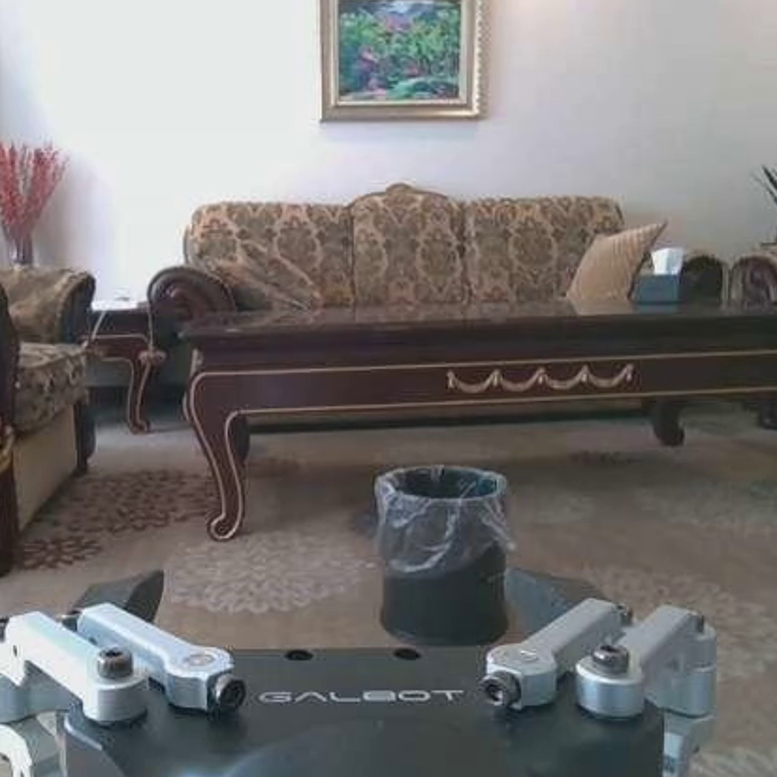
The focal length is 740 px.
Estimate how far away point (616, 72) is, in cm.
364.0
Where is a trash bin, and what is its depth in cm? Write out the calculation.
Location: (444, 527)
Endpoints: (381, 558), (509, 552)
Apparent size = sqrt((509 - 381)**2 + (558 - 552)**2) = 128 px
Real size ~ 21.3 cm
Depth = focal length * real size / apparent size = 740 * 21.3 / 128 = 123.1 cm
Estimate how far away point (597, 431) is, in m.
2.812
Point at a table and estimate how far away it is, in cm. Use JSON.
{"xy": [522, 356], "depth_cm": 175.2}
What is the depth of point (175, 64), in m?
3.515
